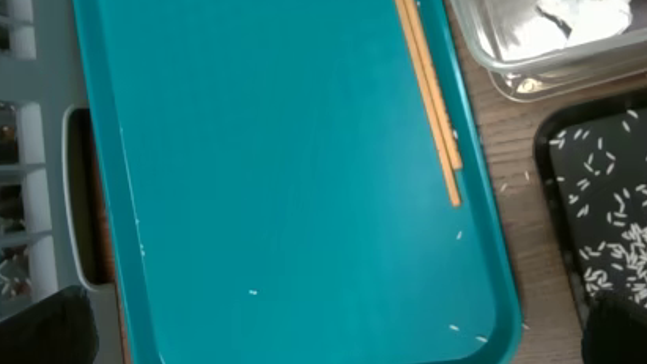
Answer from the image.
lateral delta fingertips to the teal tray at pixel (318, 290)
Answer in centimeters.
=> 1.5 centimetres to the left
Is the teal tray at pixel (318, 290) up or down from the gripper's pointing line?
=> down
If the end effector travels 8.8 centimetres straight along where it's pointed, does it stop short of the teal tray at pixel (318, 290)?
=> yep
